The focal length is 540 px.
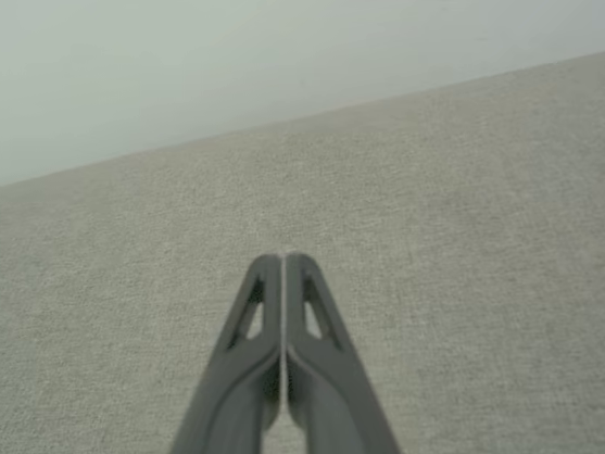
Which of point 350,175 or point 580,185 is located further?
point 350,175

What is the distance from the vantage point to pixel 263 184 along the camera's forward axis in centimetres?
39.2

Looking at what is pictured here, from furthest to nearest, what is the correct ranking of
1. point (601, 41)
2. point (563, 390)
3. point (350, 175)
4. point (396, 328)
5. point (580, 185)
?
point (601, 41) → point (350, 175) → point (580, 185) → point (396, 328) → point (563, 390)

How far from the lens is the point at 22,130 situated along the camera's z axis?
71.7 cm

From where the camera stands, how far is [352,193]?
1.155 feet

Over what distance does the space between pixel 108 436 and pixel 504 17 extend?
1.923 feet

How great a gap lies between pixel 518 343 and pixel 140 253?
24.0 cm

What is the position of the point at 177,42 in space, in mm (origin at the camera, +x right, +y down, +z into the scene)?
(-152, -224, 639)

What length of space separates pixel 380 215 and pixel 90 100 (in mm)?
514

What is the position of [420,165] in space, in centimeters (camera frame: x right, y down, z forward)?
(7.8, -4.1, 36.0)

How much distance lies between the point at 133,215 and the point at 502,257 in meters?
0.27

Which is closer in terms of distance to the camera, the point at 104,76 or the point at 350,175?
the point at 350,175

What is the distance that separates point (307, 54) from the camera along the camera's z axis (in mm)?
640

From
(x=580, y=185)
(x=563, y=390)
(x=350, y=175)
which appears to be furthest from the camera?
(x=350, y=175)

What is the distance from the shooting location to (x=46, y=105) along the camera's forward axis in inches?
27.35

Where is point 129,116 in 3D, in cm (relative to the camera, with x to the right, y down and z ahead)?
(-23.0, -14.7, 69.7)

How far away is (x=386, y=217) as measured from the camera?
32.1cm

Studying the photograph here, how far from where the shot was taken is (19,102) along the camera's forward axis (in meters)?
0.69

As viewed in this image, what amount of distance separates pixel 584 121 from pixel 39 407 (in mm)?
377

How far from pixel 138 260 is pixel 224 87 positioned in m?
0.38

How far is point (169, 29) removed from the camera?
632 mm

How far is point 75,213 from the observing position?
434 mm

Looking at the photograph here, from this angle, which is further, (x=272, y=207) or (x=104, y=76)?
(x=104, y=76)
